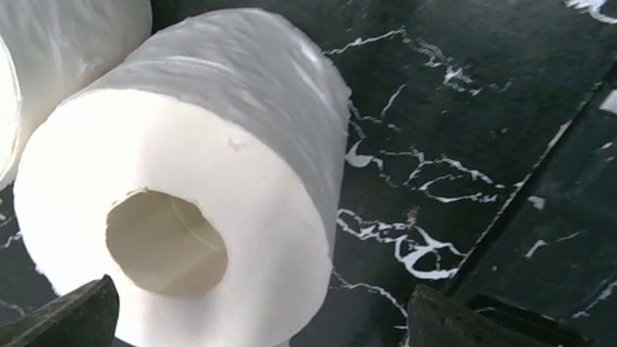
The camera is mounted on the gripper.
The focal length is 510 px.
Input: If the arm reached for the image centre instead of the cream-wrapped roll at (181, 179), which way would it be off from the cream-wrapped roll, right or left?
Output: right
Input: If this photo were printed and then turned round through a full circle, which side would the cream-wrapped roll be on, left or right?
Output: left
